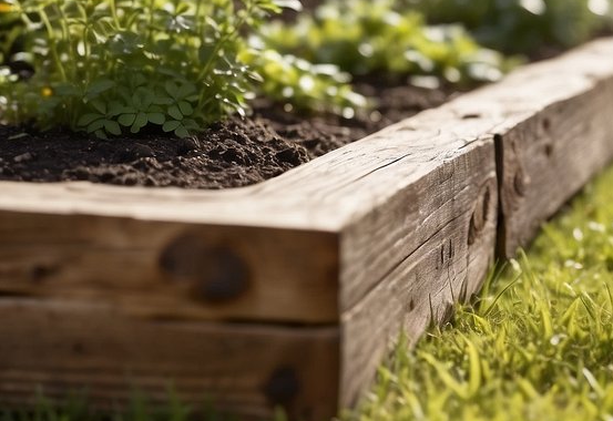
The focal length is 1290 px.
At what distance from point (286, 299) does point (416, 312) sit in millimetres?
474

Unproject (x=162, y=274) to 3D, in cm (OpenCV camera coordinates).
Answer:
(-22, 10, 203)

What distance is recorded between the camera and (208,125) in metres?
2.79

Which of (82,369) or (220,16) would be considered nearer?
(82,369)

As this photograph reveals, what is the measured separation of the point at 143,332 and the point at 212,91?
828 mm

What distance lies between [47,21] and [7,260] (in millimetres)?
757

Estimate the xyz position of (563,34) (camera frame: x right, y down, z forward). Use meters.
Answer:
(0.91, -0.62, 4.48)

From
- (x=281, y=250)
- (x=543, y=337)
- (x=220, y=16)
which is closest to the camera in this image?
(x=281, y=250)

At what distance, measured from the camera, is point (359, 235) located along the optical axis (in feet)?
6.77

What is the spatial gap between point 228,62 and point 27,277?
80cm

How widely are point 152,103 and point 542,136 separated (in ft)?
3.29

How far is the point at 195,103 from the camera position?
9.09ft

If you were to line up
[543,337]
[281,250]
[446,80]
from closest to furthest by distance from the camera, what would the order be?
[281,250] < [543,337] < [446,80]

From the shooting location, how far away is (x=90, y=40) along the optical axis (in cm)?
273

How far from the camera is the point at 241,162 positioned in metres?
2.63

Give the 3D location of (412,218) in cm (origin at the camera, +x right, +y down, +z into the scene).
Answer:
(19, 2, 232)

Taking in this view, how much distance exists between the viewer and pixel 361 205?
210 centimetres

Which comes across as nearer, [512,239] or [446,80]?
[512,239]

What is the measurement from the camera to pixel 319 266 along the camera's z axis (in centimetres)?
198

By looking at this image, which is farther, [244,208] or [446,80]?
[446,80]

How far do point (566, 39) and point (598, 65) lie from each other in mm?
644

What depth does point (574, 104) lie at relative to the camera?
11.2 feet

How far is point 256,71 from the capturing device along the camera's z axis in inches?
116
